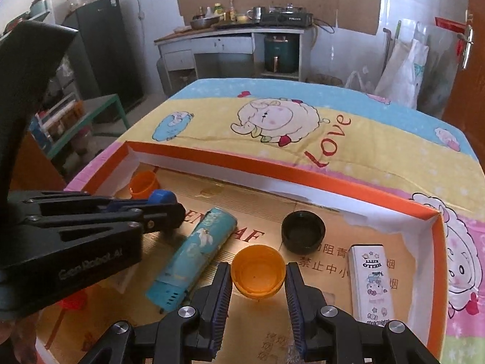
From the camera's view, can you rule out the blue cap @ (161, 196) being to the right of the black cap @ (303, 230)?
Yes

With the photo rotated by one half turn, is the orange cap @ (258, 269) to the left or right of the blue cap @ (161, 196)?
Left

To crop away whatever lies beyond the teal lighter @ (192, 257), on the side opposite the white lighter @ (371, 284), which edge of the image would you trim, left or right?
Left

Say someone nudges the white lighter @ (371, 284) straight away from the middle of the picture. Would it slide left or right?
Right

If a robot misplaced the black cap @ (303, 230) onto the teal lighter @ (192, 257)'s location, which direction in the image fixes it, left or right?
Right

